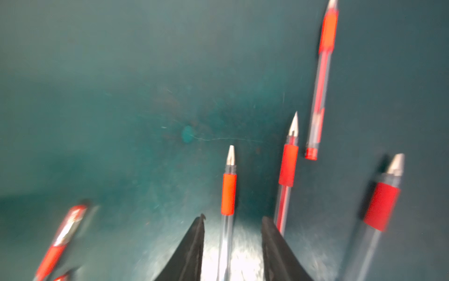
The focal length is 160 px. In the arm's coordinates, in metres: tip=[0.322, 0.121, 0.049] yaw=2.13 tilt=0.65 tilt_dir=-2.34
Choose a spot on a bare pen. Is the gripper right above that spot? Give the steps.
Bare pen: at (229, 192)
Going straight down, the gripper lands at: (239, 209)
Gap right in the picture ~ -0.008 m
Gap up in the picture ~ 0.014 m
Picture right, in the arm's axes = (cos(yaw), sin(yaw)) = (cos(2.13), sin(2.13)) = (-0.531, 0.848)
Picture up, in the arm's axes = (-sin(yaw), cos(yaw)) = (-0.848, -0.531)
Move = gap right * picture right + gap up * picture up = -0.008 * (-0.531, 0.848) + 0.014 * (-0.848, -0.531) = (-0.008, -0.014) m
Goal = tip + move = (0.322, 0.121) + (-0.008, -0.014) = (0.314, 0.107) m
Length of the move = sqrt((-0.008)**2 + (-0.014)**2) = 0.016 m
Lined up (within 0.02 m)? 0.016 < 0.02, so yes
